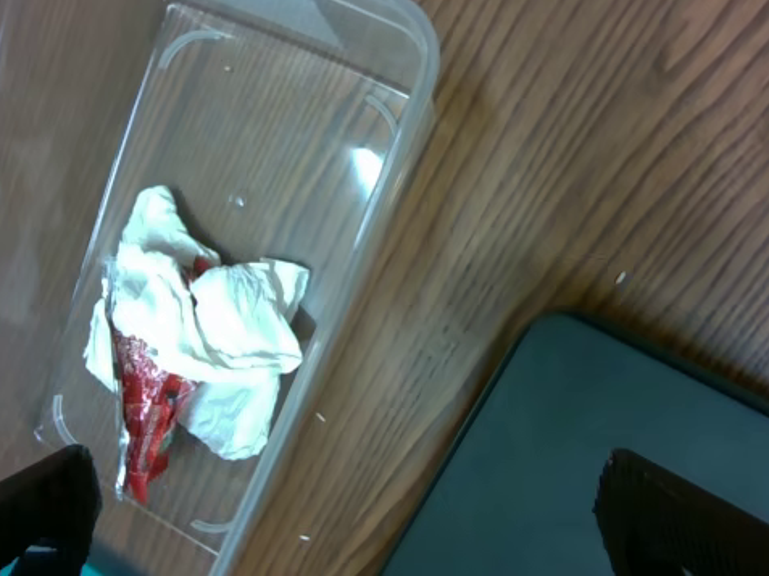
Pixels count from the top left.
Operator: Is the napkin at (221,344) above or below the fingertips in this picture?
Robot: above
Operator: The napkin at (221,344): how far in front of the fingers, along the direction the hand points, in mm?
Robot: 154
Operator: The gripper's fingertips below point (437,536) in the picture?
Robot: no
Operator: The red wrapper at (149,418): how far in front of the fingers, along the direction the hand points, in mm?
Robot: 153
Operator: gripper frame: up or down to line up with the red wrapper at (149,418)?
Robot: down
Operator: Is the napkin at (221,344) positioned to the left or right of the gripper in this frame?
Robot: left
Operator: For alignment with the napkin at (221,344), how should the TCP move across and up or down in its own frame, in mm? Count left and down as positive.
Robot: [+63, +66]
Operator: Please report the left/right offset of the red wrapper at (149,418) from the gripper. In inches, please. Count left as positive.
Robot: +4.2
